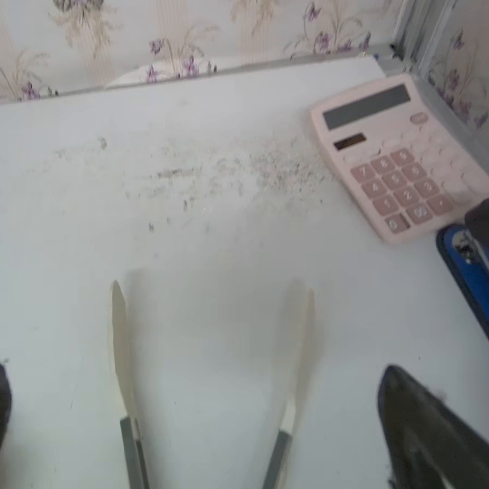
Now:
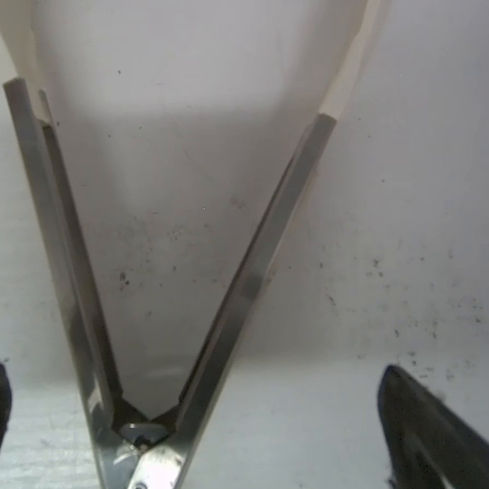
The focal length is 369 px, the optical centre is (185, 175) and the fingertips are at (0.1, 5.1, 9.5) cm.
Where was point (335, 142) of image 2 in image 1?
[294, 452]
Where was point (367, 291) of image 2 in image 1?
out of view
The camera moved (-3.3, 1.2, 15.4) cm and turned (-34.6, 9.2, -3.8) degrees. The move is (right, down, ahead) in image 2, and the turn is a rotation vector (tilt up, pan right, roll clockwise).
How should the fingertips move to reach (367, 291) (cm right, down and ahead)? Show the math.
Same point in image 1: out of view, so can't triangulate
Estimated depth ≈ 14.1 cm
Right of the camera ≈ 7.0 cm
Down from the camera ≈ 4.1 cm
Offset = (right, down, depth) - fingertips = (7.0, 4.1, 14.1) - (0.1, 5.1, 9.5) = (6.9, -1.0, 4.6) cm
Between the fingers? no
